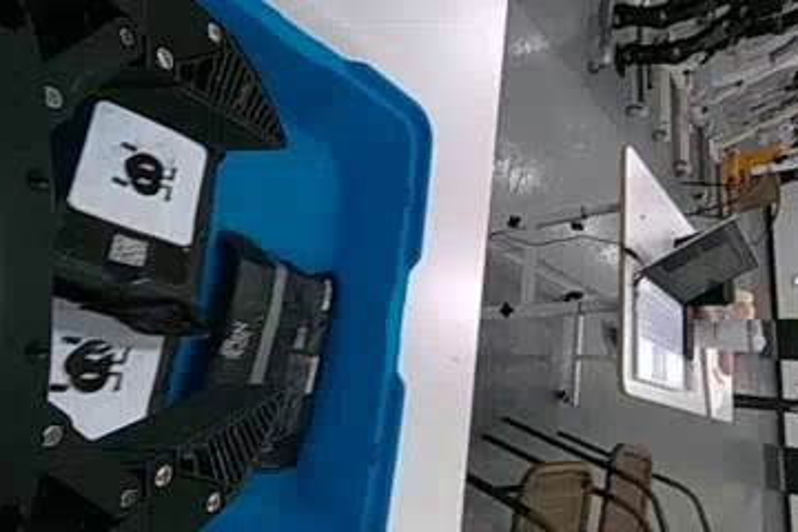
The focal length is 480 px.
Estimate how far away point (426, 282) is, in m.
0.467
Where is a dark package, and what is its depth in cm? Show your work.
Location: (273, 300)
Opposite edges: (211, 347), (319, 357)
Size in the image = sqrt((319 - 211)**2 + (357 - 347)**2) = 108 px
Real size ~ 7.1 cm
Distance from the camera = focal length * real size / size in the image = 480 * 7.1 / 108 = 31.6 cm
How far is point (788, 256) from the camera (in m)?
8.263
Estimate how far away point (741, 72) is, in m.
4.397
